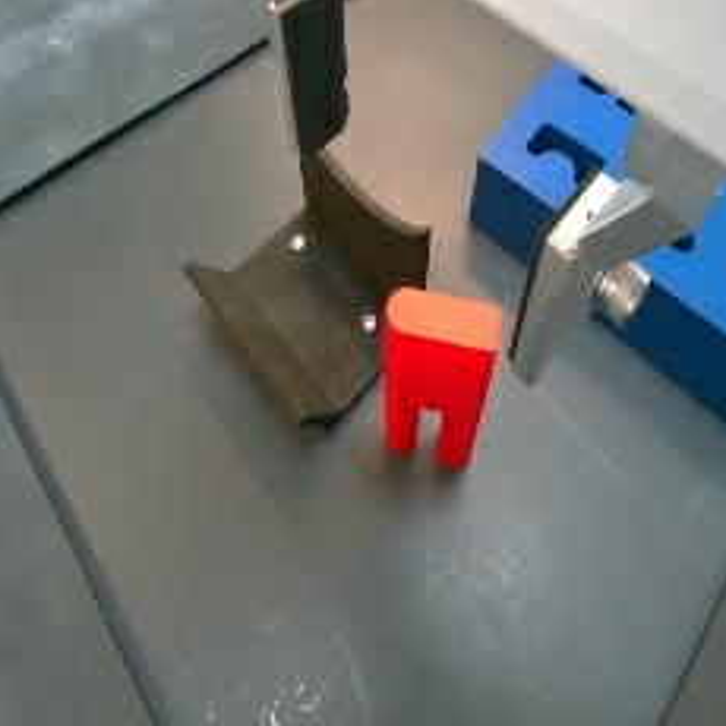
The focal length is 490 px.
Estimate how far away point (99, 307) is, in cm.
34.7
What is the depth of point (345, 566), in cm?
27.2
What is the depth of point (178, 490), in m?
0.29
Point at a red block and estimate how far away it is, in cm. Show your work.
Location: (440, 348)
Edge pixels: (386, 367), (484, 389)
Size in the image = sqrt((484 - 386)**2 + (389 - 367)**2) = 100 px
Real size ~ 4.8 cm
Depth = focal length * real size / size in the image = 490 * 4.8 / 100 = 23.5 cm
